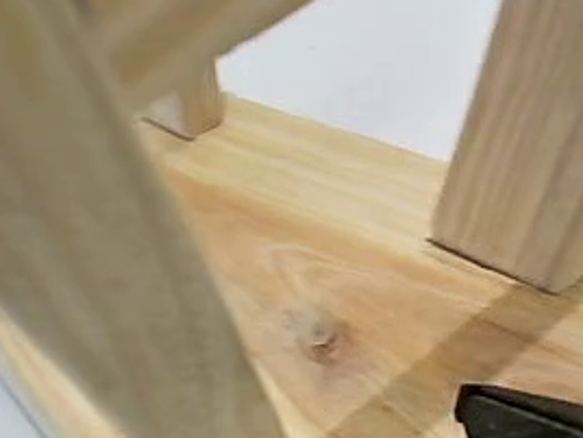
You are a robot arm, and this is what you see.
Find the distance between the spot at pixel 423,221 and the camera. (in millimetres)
203 millimetres or so.
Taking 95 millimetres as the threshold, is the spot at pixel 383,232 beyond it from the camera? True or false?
True.
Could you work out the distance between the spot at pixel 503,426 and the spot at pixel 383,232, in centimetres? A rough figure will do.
Just about 11 centimetres.
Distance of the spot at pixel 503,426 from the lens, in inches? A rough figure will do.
The camera is 4 inches from the spot at pixel 503,426.
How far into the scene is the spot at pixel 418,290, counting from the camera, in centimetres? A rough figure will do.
About 18 centimetres.
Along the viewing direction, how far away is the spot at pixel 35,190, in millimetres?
Roughly 60 millimetres.
